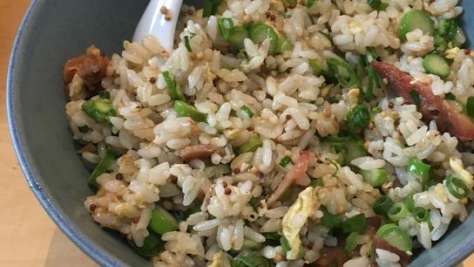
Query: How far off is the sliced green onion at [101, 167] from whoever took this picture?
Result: Around 30.9 cm.
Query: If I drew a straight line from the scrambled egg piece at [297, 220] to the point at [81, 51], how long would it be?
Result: Around 10.5 cm.
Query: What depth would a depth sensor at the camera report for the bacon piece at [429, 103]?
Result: Around 31.5 cm.
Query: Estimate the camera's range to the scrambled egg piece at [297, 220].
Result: Around 28.8 cm.
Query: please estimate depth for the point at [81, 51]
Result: Around 32.7 cm.
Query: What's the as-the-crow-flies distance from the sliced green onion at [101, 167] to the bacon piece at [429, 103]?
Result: Around 11.7 cm.
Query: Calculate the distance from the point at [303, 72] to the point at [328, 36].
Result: Around 2.5 cm.
